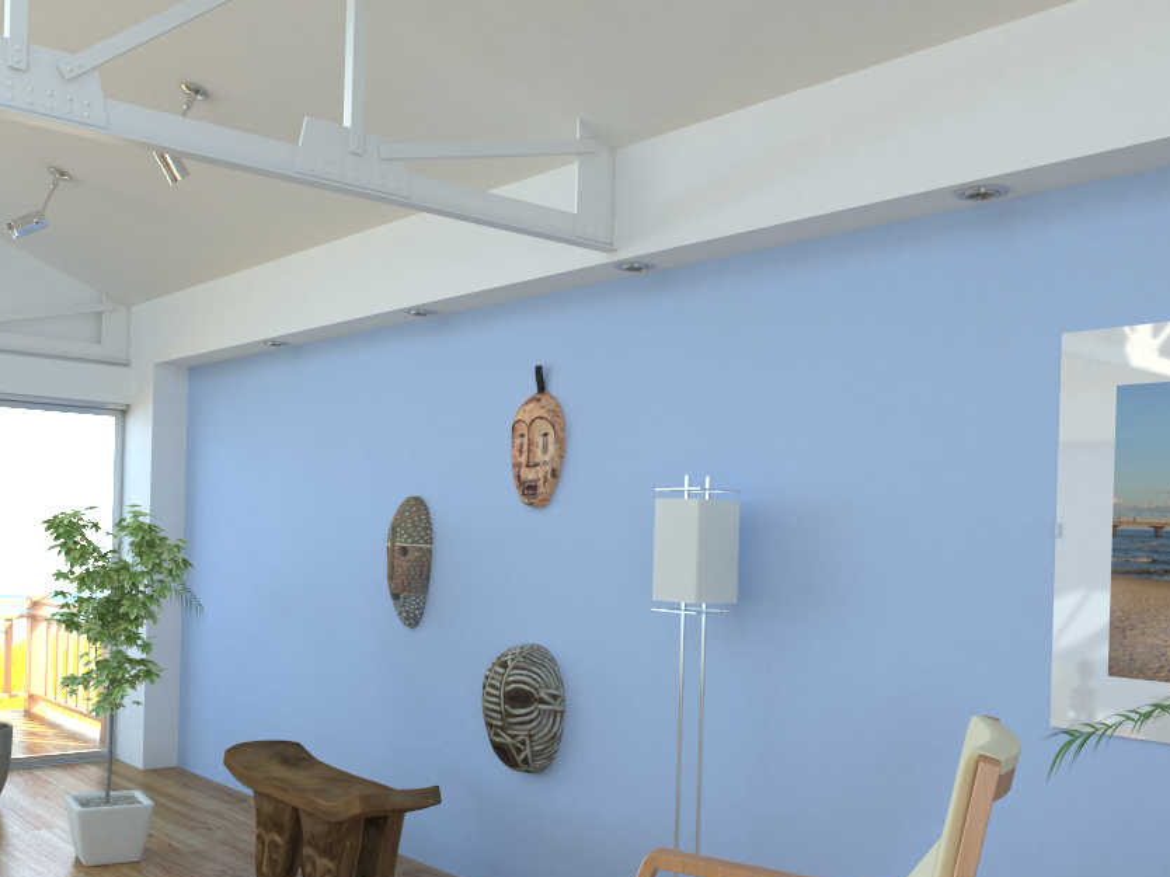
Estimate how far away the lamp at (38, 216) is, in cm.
549.2
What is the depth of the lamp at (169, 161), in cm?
441.1
